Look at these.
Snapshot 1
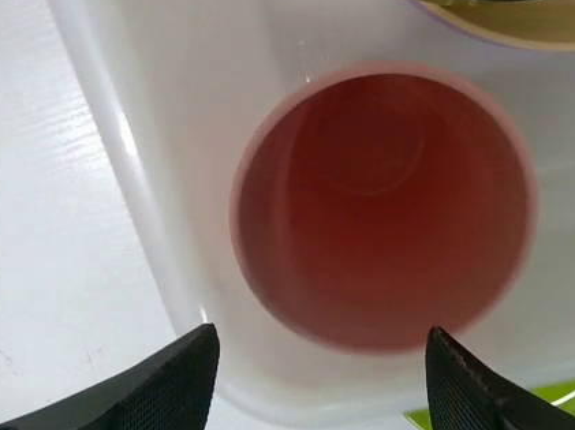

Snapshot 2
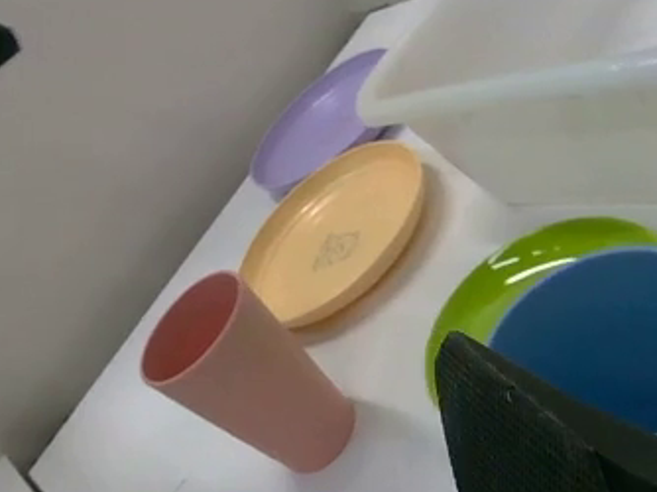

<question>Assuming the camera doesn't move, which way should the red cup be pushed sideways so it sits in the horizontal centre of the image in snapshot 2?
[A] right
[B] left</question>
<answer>[A] right</answer>
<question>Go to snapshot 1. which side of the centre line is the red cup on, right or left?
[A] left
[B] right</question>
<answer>[B] right</answer>
